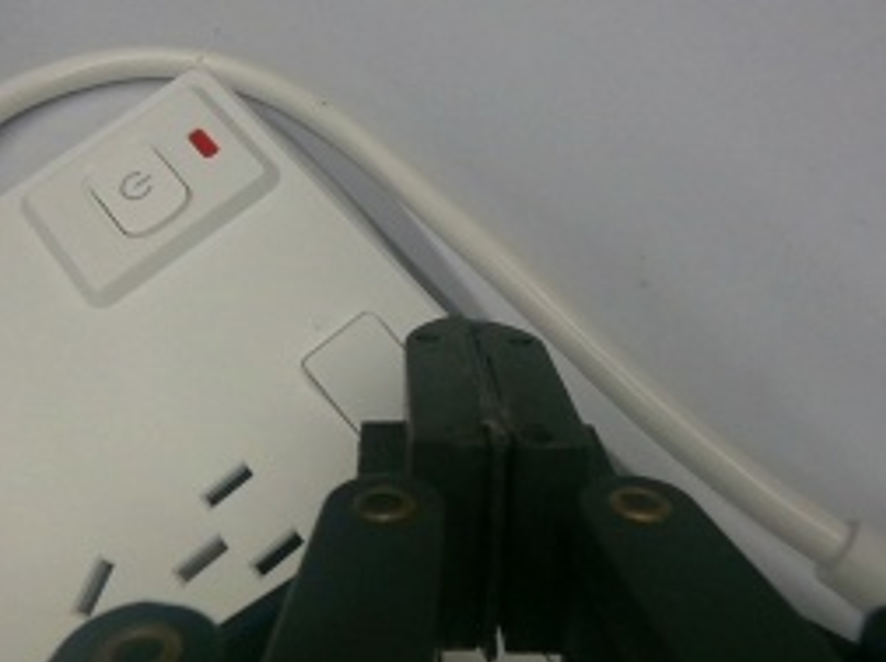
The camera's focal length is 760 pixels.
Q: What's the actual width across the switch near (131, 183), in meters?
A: Roughly 0.012 meters
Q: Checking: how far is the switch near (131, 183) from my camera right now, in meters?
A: Roughly 0.128 meters
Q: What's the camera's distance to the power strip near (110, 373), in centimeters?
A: Roughly 11.8 centimeters
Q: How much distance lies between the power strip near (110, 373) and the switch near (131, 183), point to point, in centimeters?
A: Roughly 3.3 centimeters
